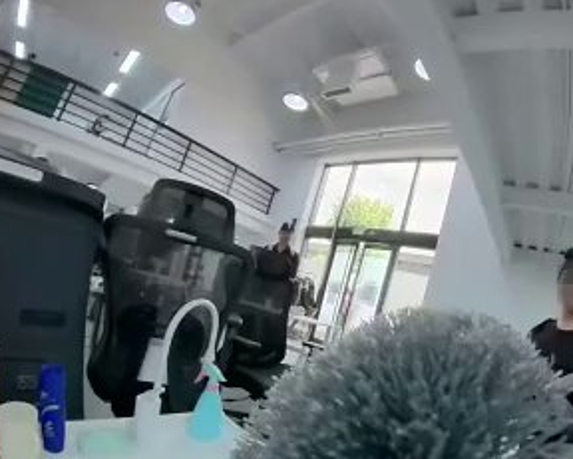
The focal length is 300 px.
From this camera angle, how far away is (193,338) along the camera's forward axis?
1031mm

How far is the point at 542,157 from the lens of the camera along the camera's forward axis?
201.3cm

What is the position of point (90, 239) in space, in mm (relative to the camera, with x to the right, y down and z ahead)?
(-499, -1, 754)

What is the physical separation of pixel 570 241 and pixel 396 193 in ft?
9.616

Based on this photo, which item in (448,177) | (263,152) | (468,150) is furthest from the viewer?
(263,152)

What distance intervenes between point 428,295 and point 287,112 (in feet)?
15.133

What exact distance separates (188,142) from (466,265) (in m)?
4.965

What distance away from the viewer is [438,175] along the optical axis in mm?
4782

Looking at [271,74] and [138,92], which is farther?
[271,74]

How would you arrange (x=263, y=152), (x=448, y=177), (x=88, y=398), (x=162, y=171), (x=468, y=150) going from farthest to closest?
(x=263, y=152), (x=162, y=171), (x=448, y=177), (x=468, y=150), (x=88, y=398)

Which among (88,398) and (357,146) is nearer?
(88,398)

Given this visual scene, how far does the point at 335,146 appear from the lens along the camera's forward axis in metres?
5.914

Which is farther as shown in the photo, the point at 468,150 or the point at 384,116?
the point at 384,116

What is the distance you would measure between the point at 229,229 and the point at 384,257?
423.1cm

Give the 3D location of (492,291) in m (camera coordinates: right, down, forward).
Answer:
(2.628, 0.658, 3.255)

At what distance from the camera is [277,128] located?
656.5 cm

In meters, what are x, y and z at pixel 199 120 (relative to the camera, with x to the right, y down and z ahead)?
(-1.537, -1.957, 5.609)

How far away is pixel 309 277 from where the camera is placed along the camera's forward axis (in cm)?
574.7

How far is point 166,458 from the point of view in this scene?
21.05 inches

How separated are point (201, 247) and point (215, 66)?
5.480 meters

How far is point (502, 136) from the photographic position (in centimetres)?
205.9

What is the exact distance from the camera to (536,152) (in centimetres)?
199.4

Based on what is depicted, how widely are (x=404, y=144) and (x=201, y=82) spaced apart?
3634 mm
